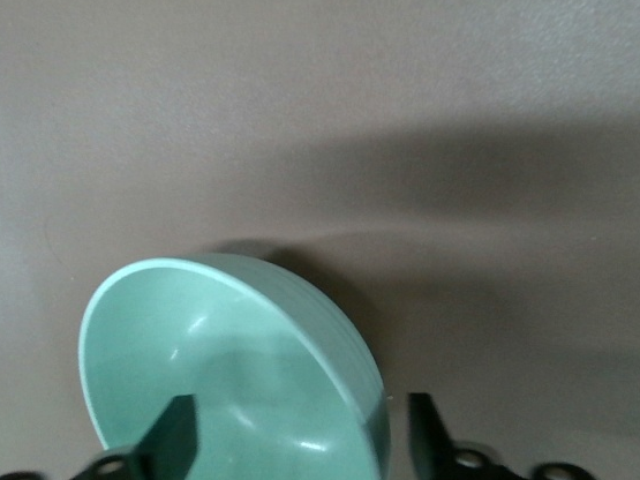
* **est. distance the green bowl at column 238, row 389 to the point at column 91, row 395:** 6 centimeters
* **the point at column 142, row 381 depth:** 21 centimeters
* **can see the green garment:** No
